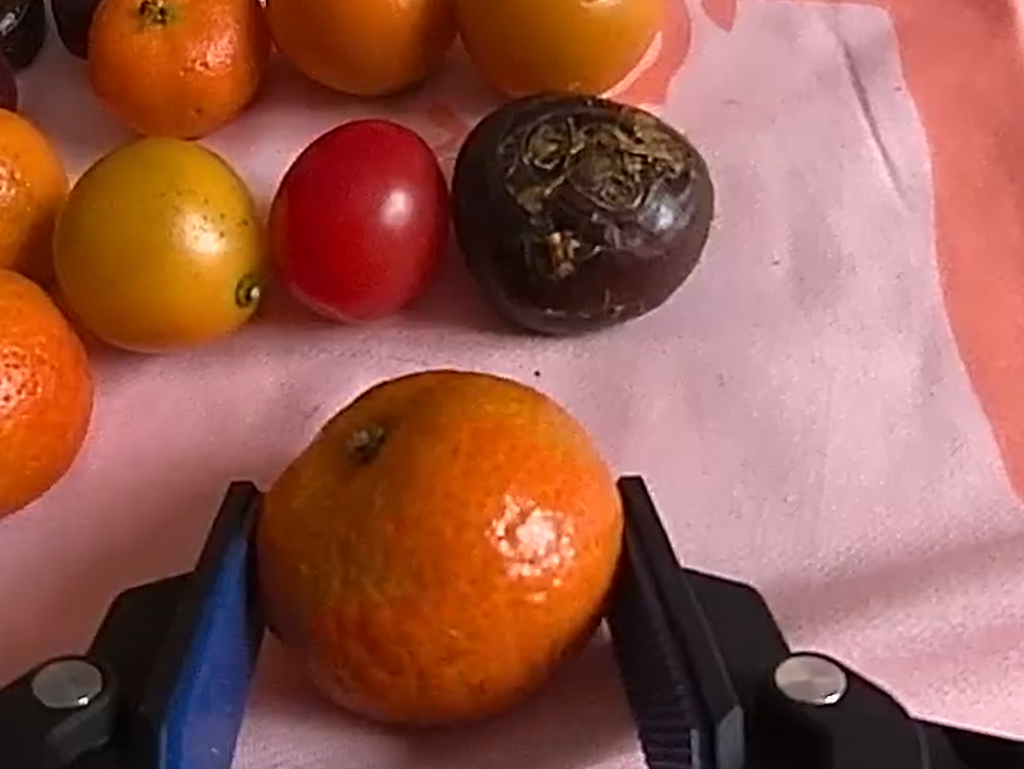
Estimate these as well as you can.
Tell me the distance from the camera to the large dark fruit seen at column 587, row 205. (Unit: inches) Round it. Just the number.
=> 5
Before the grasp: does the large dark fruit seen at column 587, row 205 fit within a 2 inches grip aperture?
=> yep
